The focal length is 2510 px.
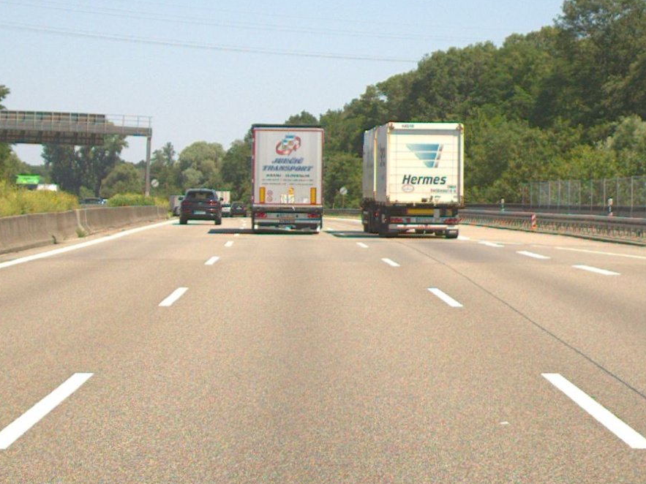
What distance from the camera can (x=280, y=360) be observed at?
2210 cm

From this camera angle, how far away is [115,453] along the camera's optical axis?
14.5 metres

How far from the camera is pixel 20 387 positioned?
19.1m

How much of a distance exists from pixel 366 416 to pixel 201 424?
4.10 ft

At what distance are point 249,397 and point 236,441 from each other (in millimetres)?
3152

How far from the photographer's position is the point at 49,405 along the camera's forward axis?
57.5 ft

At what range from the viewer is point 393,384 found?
64.5 ft

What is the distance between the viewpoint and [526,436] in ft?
51.2

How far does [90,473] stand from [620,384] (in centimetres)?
732

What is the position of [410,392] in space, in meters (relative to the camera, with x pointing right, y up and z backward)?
(0.66, -1.12, -18.77)

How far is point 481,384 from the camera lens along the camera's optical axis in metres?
19.7

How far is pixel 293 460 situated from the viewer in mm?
14100

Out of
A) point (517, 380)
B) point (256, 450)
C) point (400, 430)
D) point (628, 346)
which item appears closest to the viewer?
point (256, 450)

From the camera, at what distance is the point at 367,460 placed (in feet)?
46.4

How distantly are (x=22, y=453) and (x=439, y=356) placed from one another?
8.76 metres

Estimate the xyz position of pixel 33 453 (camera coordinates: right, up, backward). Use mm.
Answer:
(-1657, -1204, -14382)

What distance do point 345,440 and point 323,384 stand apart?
4389 mm

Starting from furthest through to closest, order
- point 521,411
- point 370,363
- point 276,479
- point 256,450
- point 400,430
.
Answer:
point 370,363 → point 521,411 → point 400,430 → point 256,450 → point 276,479

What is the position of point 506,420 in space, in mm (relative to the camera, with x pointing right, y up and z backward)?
(1212, -1170, -16578)

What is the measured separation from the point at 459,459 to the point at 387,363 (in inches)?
292

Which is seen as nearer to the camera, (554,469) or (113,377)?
(554,469)

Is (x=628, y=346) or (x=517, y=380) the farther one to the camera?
(x=628, y=346)

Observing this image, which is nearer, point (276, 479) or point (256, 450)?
point (276, 479)
